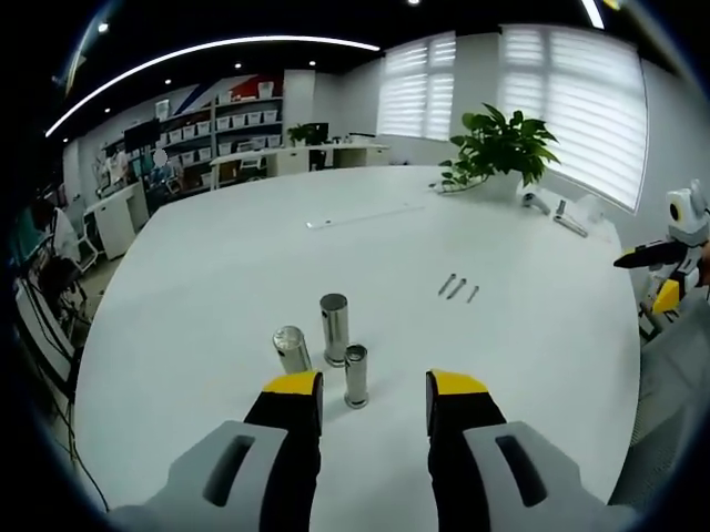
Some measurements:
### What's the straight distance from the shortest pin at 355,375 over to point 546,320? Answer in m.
About 0.258 m

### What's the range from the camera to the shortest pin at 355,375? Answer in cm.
About 13.3 cm

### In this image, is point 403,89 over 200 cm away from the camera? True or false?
True

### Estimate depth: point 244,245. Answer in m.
About 0.359 m

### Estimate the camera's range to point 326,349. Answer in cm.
About 18.7 cm

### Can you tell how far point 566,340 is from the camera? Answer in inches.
About 8.2 in

